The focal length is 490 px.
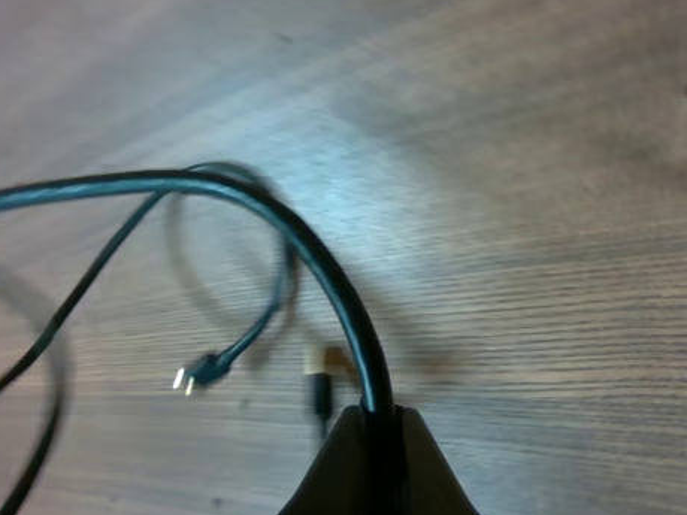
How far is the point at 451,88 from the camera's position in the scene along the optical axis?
179 millimetres

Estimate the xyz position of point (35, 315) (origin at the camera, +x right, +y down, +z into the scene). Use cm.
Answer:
(-23.4, 4.4, 38.8)

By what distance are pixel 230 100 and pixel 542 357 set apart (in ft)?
0.607

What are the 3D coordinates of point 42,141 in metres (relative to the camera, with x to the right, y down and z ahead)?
(-0.202, -0.079, 0.342)

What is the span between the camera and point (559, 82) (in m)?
0.158

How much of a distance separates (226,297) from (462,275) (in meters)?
0.135

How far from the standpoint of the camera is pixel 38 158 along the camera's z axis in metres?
0.349

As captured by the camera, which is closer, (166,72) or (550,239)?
(550,239)

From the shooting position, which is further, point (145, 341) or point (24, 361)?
point (24, 361)

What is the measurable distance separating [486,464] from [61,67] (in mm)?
334

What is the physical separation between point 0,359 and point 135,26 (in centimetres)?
32.3

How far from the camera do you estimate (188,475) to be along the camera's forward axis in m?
0.313

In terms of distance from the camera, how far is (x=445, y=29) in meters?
0.176

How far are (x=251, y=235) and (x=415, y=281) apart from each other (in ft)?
0.301

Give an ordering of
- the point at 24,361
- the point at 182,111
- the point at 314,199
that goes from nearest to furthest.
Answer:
the point at 314,199, the point at 182,111, the point at 24,361

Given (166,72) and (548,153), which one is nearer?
(548,153)

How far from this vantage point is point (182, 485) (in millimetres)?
318

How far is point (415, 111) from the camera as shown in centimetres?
18.9

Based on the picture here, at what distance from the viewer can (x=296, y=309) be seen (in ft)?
0.788

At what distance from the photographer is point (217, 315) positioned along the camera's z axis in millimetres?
272

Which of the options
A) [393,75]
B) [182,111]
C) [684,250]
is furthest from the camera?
[182,111]

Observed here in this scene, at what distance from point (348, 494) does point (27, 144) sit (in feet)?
1.252

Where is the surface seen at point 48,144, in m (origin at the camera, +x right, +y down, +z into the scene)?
(-0.197, -0.076, 0.339)
